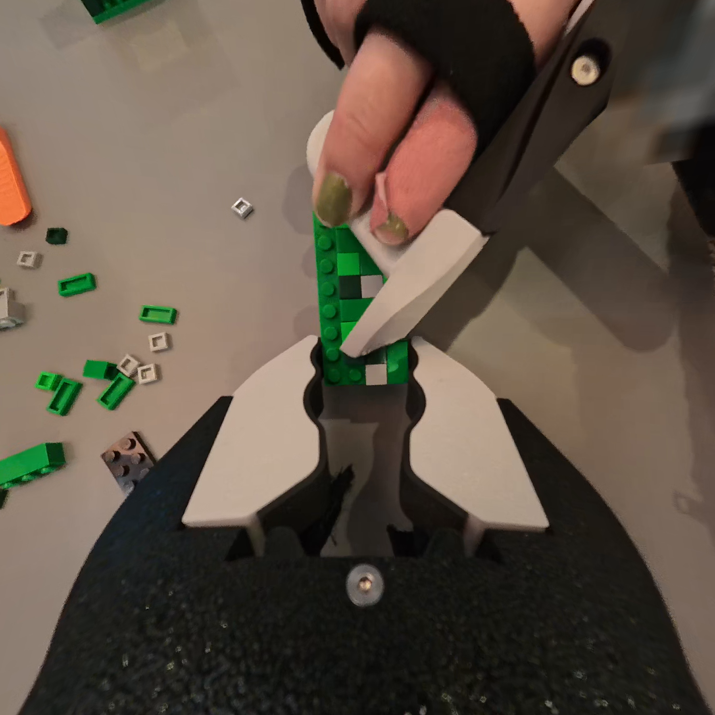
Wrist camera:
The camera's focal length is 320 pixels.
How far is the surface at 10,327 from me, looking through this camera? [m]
0.159 meters
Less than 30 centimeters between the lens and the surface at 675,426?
Yep
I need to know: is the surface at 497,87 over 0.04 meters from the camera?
Yep
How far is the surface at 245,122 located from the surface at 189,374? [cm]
14.8 centimeters
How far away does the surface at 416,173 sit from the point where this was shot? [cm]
8.4 centimeters
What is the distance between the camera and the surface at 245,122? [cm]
18.6 centimeters
